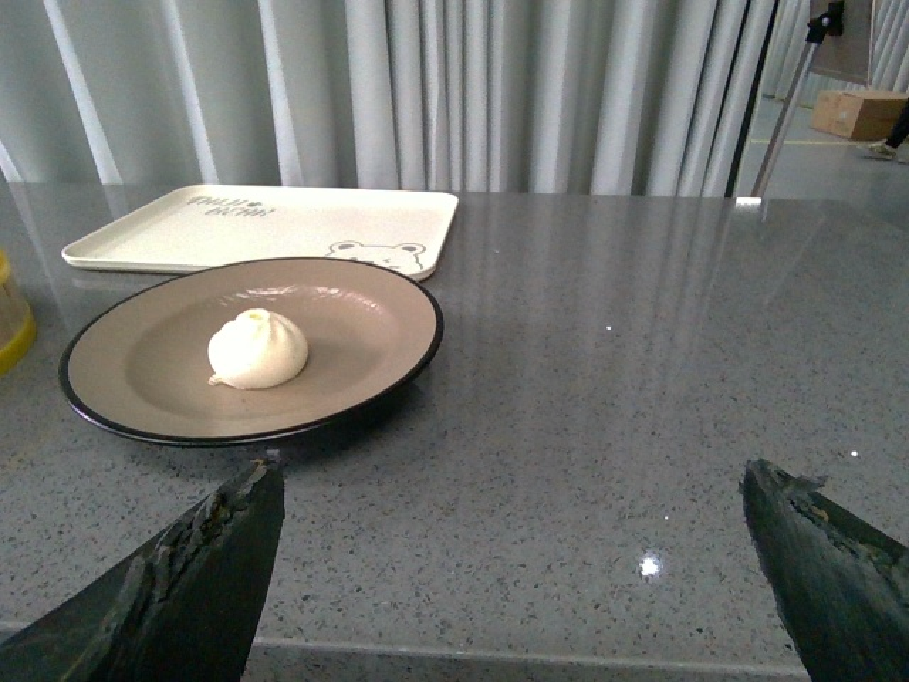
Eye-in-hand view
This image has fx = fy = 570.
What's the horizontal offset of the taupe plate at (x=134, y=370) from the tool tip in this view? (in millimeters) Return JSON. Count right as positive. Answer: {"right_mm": -200}
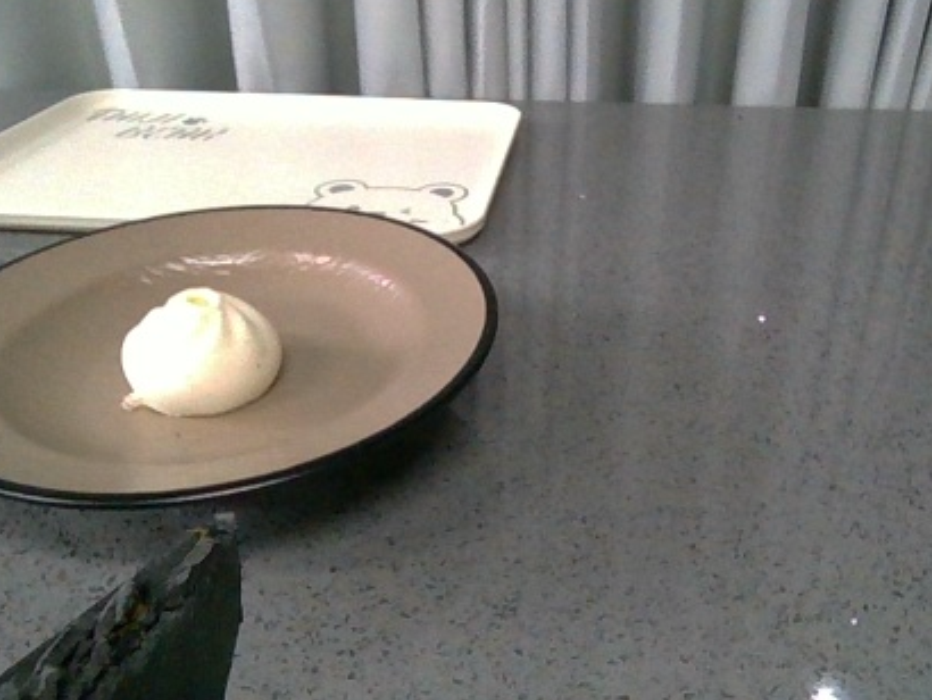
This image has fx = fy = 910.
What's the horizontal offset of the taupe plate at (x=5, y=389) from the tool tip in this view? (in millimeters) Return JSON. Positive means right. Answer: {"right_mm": -198}
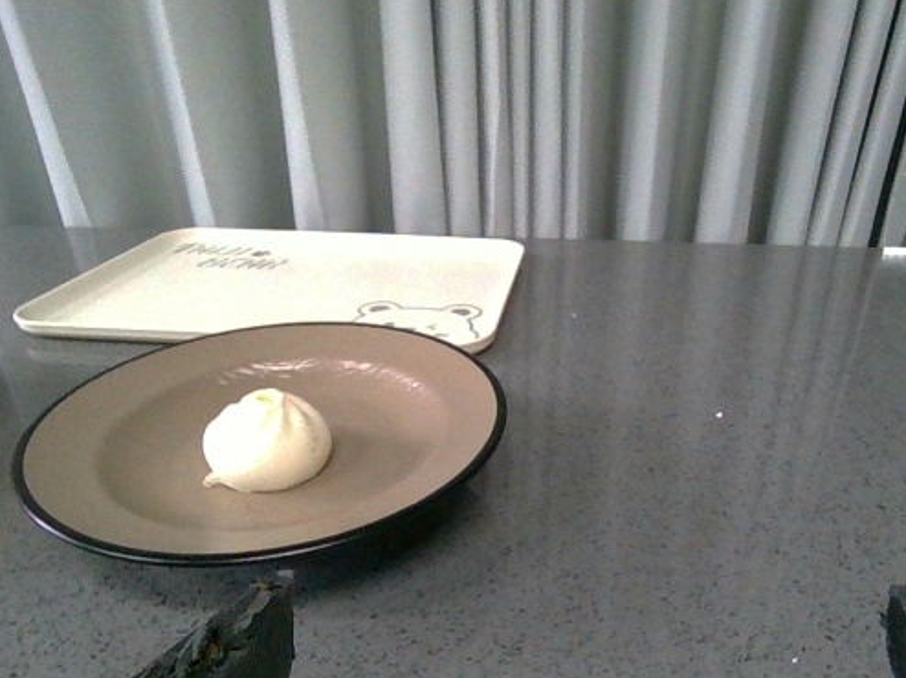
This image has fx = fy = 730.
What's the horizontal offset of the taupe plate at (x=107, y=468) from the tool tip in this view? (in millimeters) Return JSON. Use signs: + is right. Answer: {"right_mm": -197}
